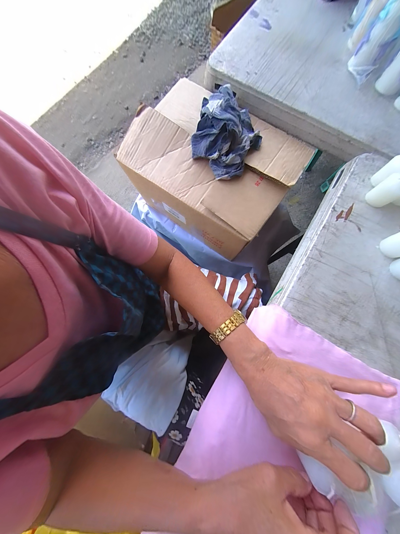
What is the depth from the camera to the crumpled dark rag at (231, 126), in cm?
35.2
